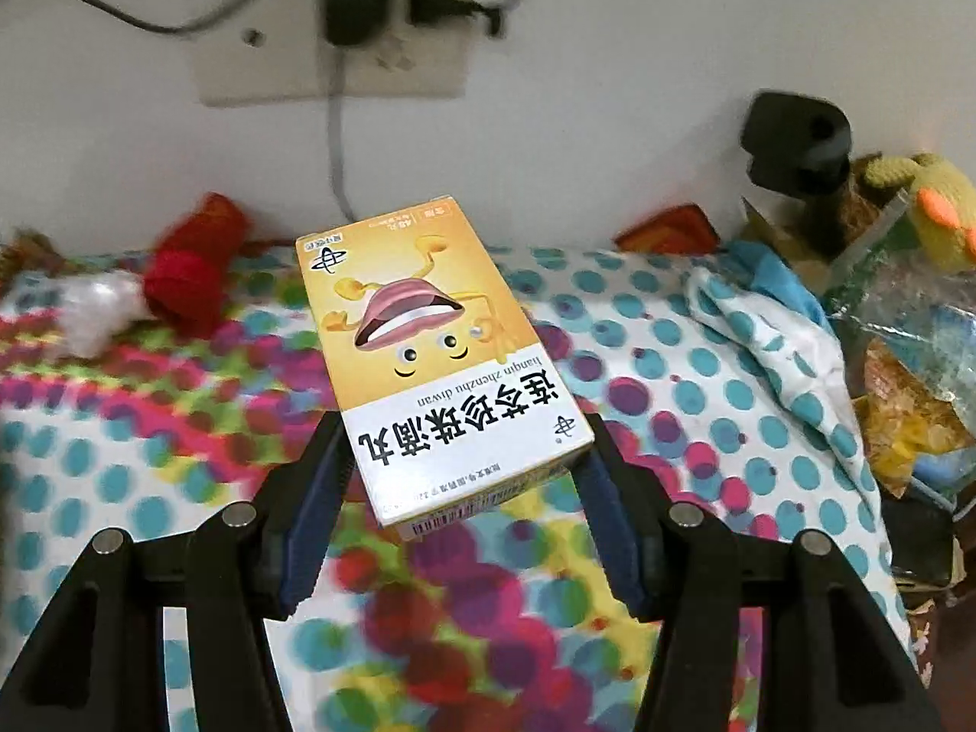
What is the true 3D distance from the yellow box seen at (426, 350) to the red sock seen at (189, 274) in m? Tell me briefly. Just about 0.21 m.
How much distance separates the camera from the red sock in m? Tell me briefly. The red sock sits about 0.24 m away.
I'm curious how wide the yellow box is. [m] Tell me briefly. About 0.05 m across.
